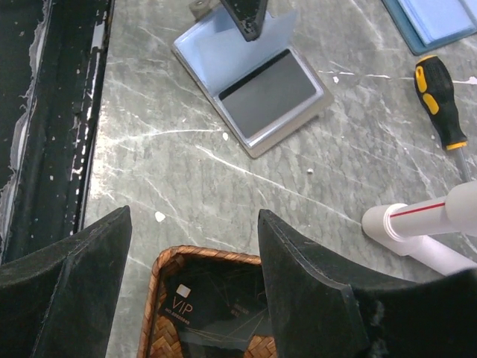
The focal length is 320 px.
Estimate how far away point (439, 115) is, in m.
0.338
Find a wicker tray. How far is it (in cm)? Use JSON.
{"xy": [158, 333], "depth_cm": 29.3}
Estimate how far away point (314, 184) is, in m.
0.332
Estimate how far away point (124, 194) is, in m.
0.321
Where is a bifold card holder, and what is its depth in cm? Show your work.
Location: (261, 86)
Edges: (205, 95), (292, 31)
Size in the image = √((292 − 205)² + (95 − 31)²) = 108 px
Actual size ≈ 10.7 cm
Depth = focal length × actual size / size in the image = 320 × 10.7 / 108 = 31.7 cm
